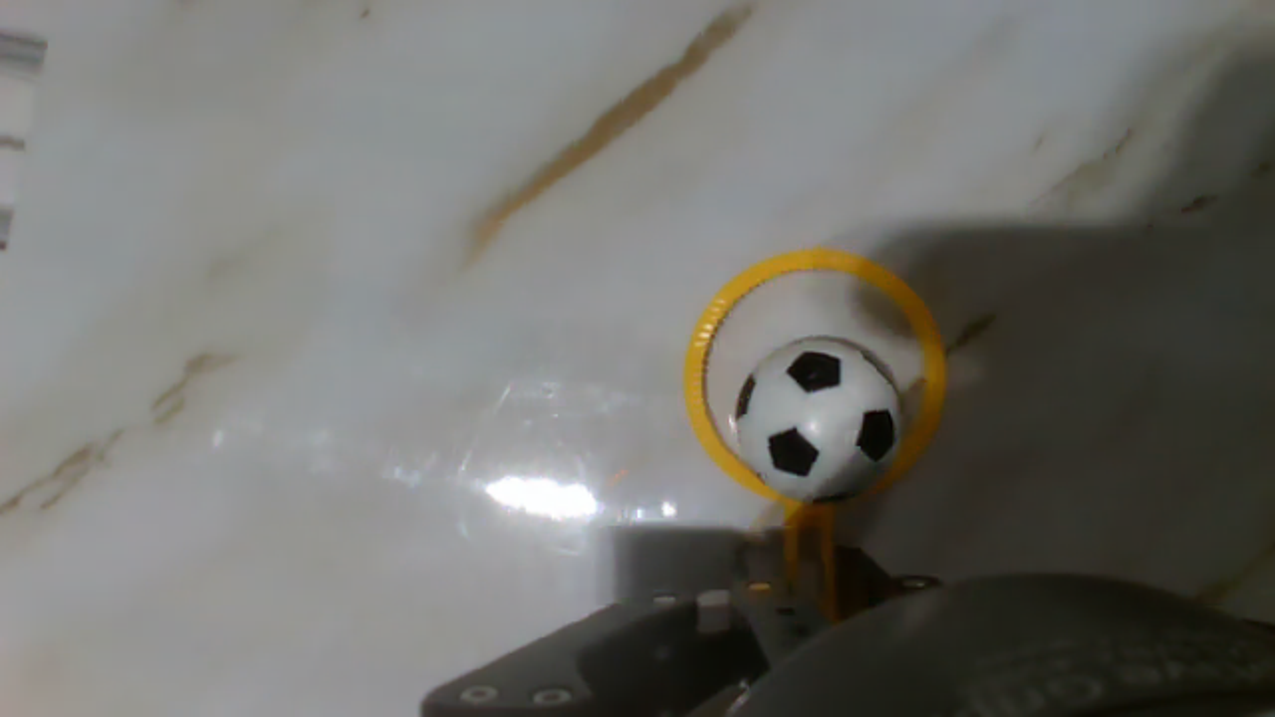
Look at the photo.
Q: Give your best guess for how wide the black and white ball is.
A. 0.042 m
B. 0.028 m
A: A
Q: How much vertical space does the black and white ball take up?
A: 0.020 m.
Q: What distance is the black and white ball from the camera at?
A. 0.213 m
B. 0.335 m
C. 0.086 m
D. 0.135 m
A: A
